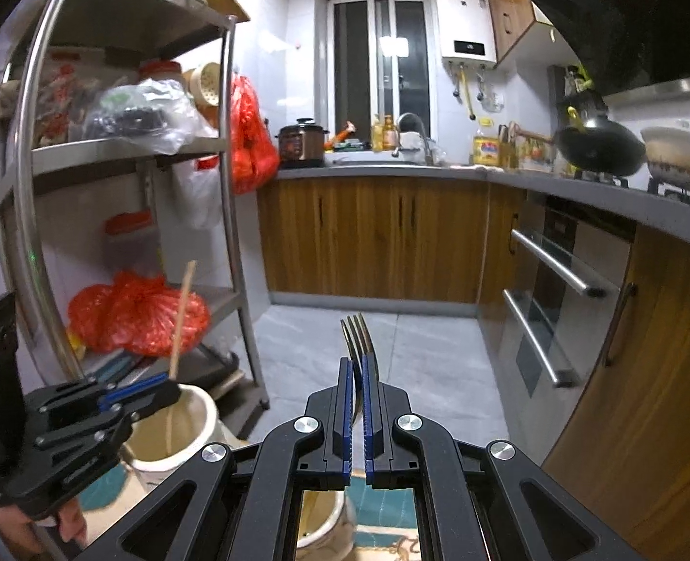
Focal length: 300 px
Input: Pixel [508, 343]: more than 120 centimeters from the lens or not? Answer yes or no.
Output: No.
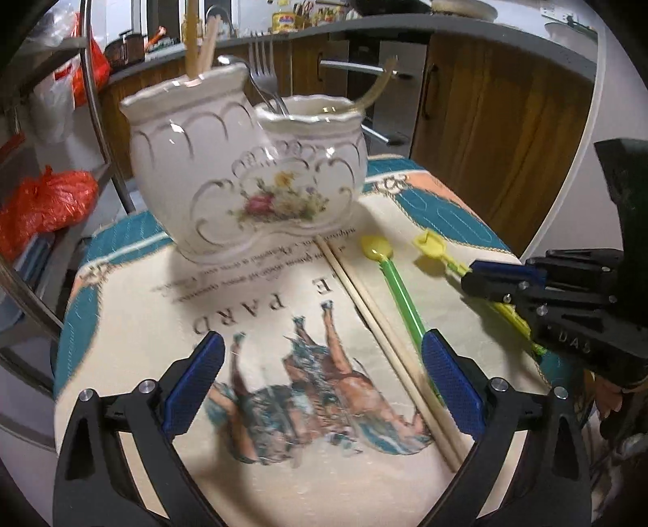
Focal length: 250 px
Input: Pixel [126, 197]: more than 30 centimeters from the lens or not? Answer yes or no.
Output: Yes.
